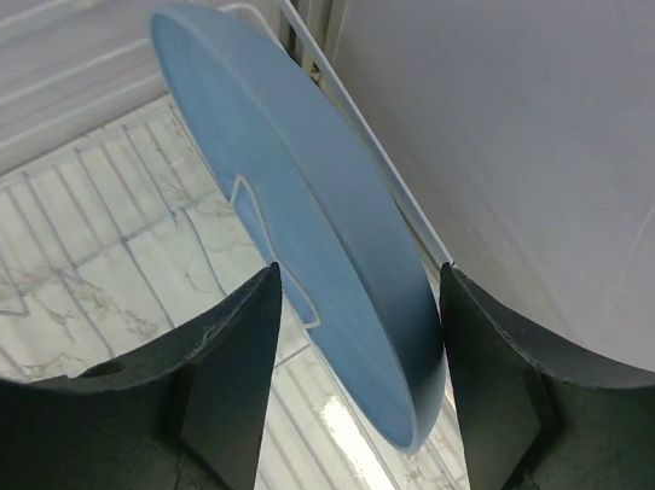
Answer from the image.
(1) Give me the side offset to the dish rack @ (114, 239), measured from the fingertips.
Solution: left: 15.2 cm
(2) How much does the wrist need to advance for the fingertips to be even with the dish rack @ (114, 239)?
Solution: about 9.6 cm
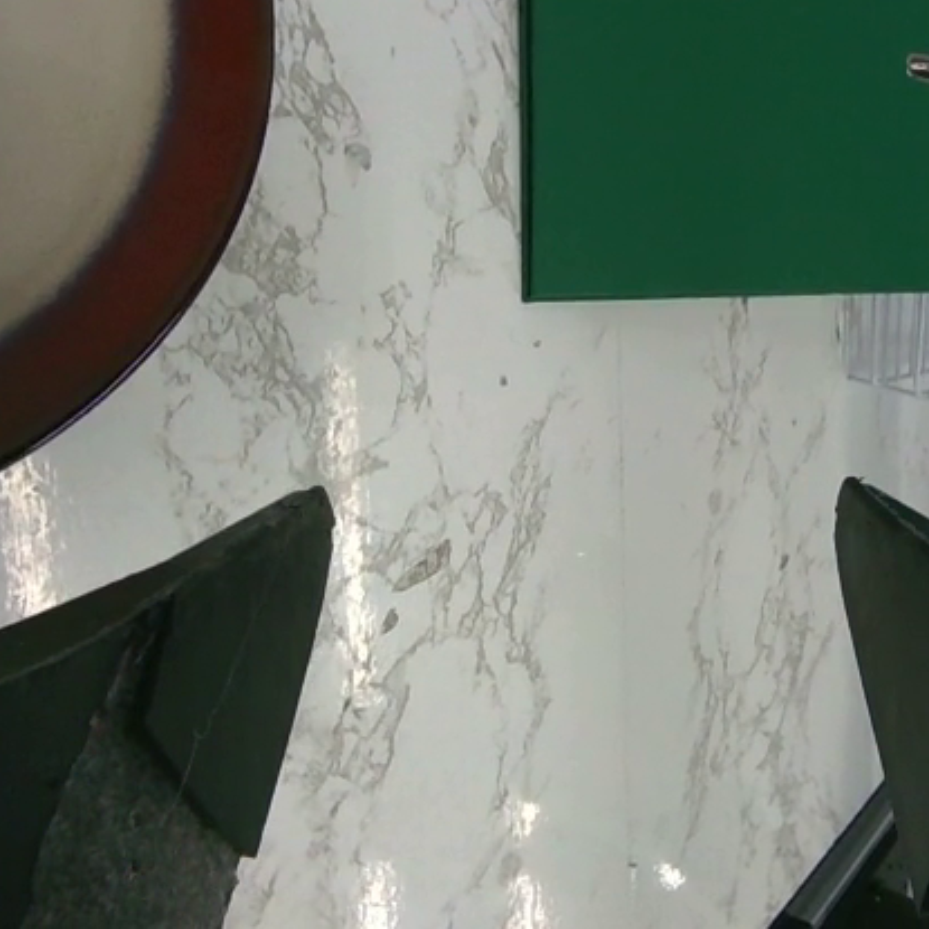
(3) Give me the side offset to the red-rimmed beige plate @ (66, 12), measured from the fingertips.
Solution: left: 10.4 cm
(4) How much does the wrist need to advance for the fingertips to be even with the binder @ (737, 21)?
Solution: about 28.2 cm
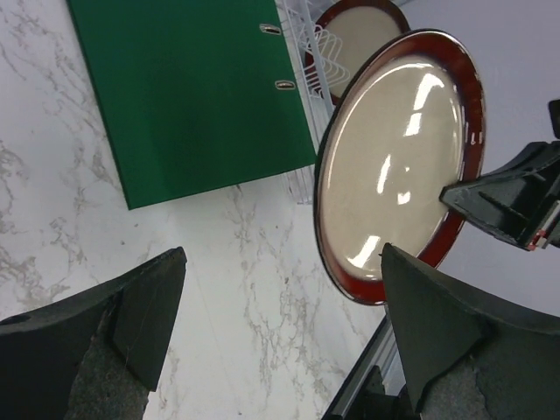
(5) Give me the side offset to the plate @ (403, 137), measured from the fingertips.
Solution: right: 9.6 cm
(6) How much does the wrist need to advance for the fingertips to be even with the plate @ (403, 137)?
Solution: about 13.7 cm
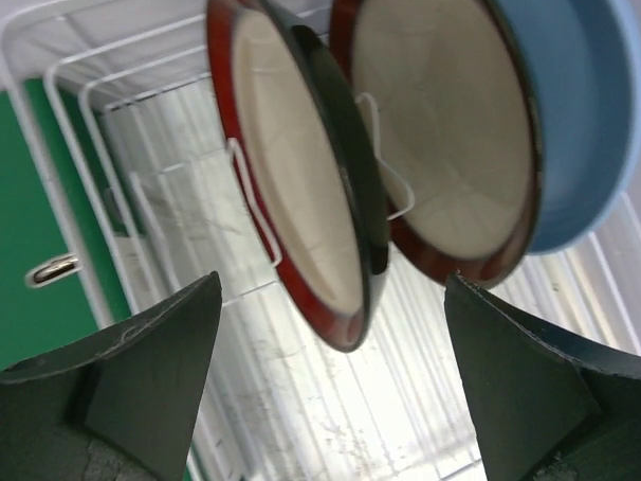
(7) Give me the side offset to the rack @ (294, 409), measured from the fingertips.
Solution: left: 3.1 cm
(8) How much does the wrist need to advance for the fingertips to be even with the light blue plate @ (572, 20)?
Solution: about 10.8 cm
